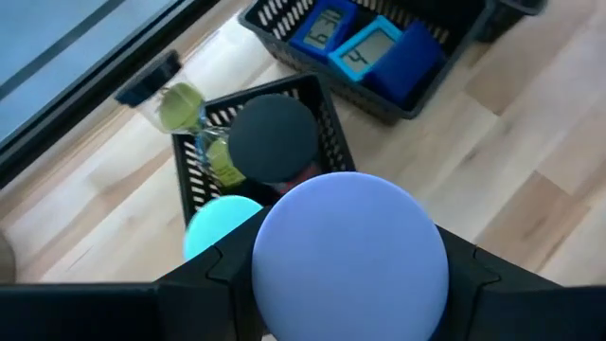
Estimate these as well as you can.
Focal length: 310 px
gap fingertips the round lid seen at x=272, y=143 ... 59 mm.
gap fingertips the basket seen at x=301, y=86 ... 138 mm.
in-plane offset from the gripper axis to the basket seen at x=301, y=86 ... 13 mm to the left / 39 mm up.
